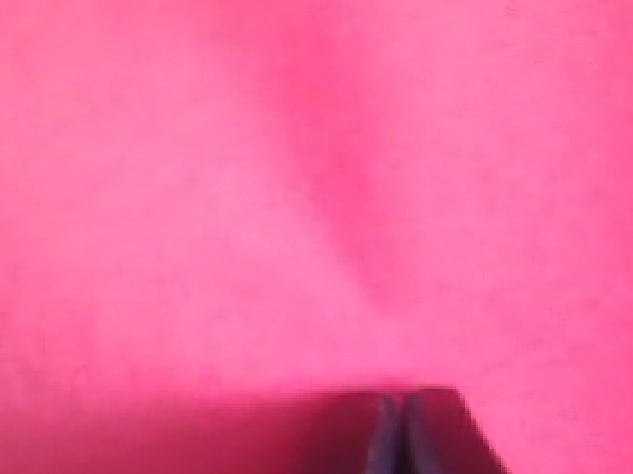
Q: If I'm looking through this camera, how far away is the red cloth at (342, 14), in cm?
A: 11.4 centimeters
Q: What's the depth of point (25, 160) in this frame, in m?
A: 0.111 meters
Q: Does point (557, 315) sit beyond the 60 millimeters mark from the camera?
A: Yes
